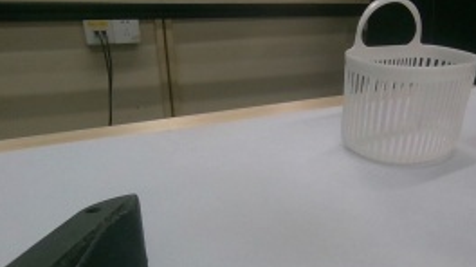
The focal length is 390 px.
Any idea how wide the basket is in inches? 4.6 inches
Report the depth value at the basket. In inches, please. 13.0 inches
